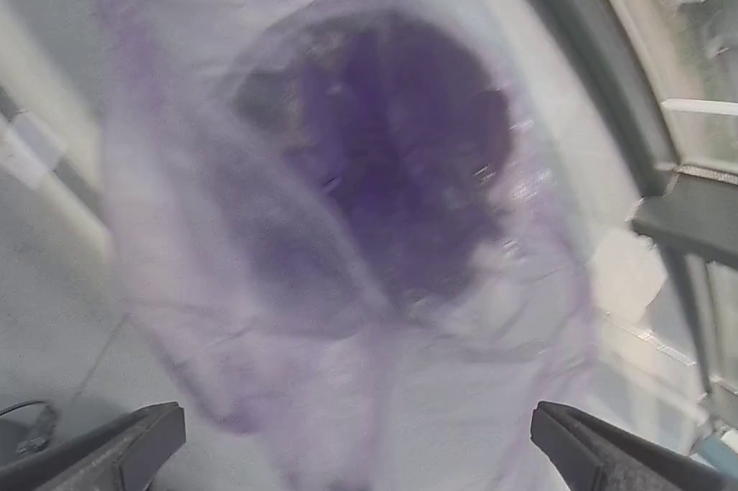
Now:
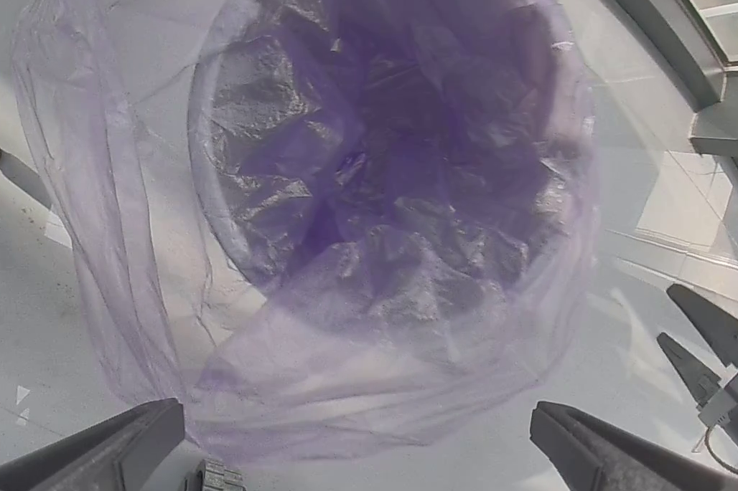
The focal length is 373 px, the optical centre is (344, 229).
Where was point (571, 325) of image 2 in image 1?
[483, 357]
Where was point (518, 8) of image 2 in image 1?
[489, 91]
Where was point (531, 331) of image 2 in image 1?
[445, 355]
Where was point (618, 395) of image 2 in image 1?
[514, 430]
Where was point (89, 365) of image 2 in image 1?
[33, 305]
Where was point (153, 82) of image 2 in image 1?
[158, 56]
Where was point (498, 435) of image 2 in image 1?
[398, 443]
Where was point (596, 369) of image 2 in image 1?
[498, 402]
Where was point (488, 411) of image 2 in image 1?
[393, 419]
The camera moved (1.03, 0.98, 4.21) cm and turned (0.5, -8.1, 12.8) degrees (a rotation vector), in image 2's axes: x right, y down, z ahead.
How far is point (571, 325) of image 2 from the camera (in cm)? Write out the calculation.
In image 1: (483, 357)
Lens distortion: too large to triangulate
Depth ≈ 54.0 cm
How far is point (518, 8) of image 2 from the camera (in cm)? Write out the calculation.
In image 1: (489, 91)
Lens distortion: too large to triangulate
Depth ≈ 18.6 cm
